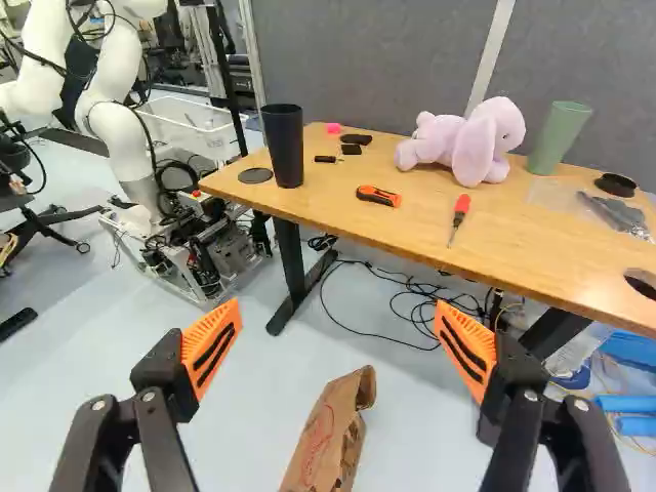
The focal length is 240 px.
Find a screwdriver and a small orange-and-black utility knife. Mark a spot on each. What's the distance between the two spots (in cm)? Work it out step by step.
Screwdriver: pixel (461, 209), depth ≈ 50.4 cm
Small orange-and-black utility knife: pixel (367, 194), depth ≈ 55.2 cm
Difference across the image ≈ 19.5 cm
Depth difference = 55.2 − 50.4 = 4.8 cm
Straight-line distance = √(difference across the image² + depth difference²) = √(19.5² + 4.8²) = 20.1 cm
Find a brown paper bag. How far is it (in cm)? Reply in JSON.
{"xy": [326, 455], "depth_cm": 57.2}
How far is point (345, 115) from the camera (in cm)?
97.2
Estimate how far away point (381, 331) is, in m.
1.096
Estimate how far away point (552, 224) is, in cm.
49.5
